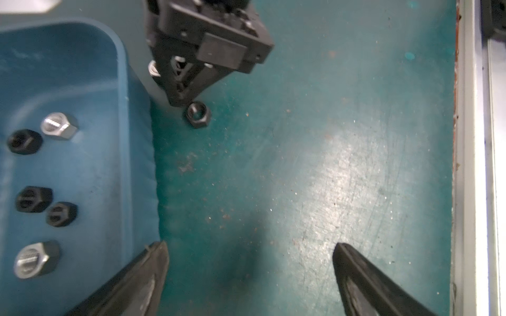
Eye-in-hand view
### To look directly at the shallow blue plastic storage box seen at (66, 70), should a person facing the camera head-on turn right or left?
right

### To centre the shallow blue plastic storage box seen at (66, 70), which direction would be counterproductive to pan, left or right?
right

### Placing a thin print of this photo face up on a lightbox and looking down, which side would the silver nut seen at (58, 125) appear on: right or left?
left

